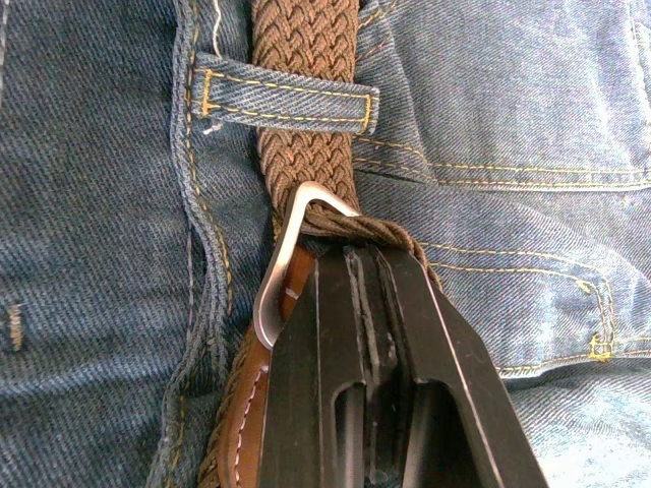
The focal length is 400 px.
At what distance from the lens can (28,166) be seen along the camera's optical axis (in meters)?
0.074

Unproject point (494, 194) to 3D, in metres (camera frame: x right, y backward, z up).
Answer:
(0.051, -0.120, 0.012)

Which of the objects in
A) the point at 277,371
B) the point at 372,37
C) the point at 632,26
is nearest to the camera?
the point at 277,371

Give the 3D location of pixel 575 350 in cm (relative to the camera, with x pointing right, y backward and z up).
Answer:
(7.5, -11.9, -3.4)

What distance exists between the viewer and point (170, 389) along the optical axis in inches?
3.25

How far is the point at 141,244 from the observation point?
0.082 metres

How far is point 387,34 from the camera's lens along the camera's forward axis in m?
0.111

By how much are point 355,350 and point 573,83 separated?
14.2 cm

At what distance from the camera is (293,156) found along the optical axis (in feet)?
0.311

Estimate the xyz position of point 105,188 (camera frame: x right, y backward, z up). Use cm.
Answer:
(-4.4, -8.0, 0.9)

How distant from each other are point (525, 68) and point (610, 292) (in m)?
0.078

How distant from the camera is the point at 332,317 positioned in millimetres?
64

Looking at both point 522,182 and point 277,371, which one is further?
point 522,182

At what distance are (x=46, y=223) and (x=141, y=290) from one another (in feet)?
0.069

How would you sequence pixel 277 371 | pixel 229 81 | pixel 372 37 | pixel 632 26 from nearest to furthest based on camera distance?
1. pixel 277 371
2. pixel 229 81
3. pixel 372 37
4. pixel 632 26

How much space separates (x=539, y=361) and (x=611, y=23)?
0.436 ft

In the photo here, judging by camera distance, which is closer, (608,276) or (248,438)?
(248,438)

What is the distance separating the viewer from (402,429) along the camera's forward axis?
6.1 centimetres

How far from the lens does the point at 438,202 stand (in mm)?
111

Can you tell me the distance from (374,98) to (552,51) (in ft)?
0.280

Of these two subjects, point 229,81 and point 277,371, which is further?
point 229,81

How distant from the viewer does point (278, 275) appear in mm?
85

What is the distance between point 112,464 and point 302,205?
0.063 metres
